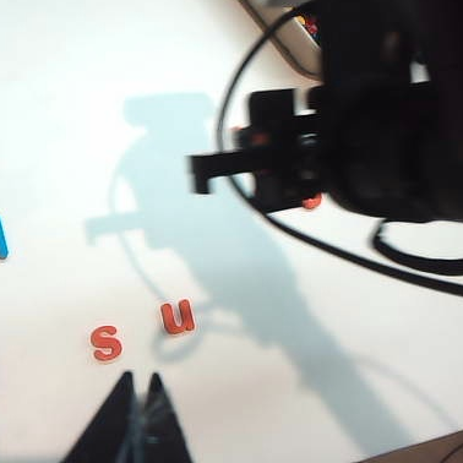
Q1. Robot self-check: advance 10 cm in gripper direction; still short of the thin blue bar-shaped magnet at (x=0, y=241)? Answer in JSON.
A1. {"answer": true}

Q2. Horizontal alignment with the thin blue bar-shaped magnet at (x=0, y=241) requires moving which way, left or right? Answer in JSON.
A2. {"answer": "left"}

